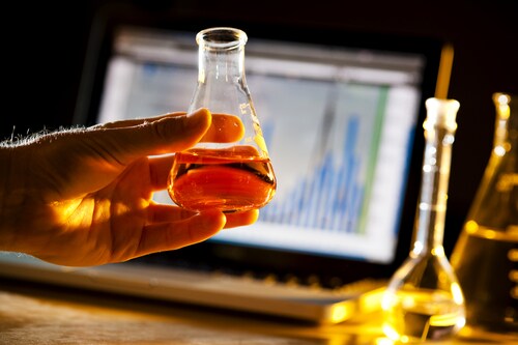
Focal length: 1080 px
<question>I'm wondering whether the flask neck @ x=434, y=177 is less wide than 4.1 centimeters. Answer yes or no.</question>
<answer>Yes.</answer>
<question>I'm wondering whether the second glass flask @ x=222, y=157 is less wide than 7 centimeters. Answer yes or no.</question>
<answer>Yes.</answer>
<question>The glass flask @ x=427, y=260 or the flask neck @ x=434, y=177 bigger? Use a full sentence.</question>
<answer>Comparing the real dimensions of the glass flask @ x=427, y=260 and the flask neck @ x=434, y=177, the bigger is the glass flask.</answer>
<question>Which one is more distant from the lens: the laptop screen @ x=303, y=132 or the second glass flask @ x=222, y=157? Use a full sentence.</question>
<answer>Of the laptop screen @ x=303, y=132 and the second glass flask @ x=222, y=157, the one sitting further away is the laptop screen.</answer>
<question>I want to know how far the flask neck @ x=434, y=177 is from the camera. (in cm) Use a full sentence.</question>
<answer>The camera depth at the flask neck @ x=434, y=177 is 77.5 centimeters.</answer>
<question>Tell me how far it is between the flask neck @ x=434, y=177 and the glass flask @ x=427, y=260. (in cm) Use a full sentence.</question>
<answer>The segment joining the flask neck @ x=434, y=177 and the glass flask @ x=427, y=260 has a length of 6.0 centimeters.</answer>
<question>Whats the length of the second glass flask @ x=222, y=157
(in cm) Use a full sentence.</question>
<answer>The longest visible dimension of the second glass flask @ x=222, y=157 is 11.6 centimeters.</answer>
